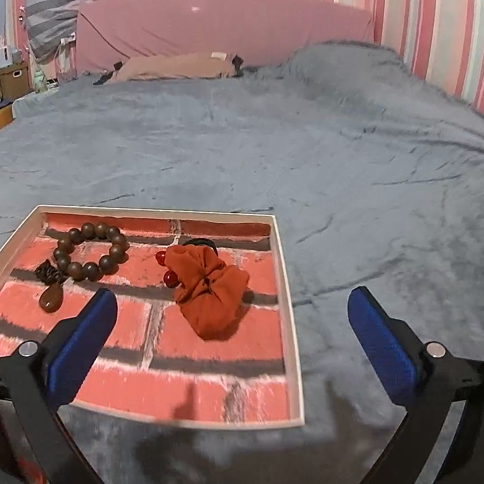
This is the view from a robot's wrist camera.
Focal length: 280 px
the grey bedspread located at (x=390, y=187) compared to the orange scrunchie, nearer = The orange scrunchie
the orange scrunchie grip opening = 7.3cm
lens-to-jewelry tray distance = 20.4cm
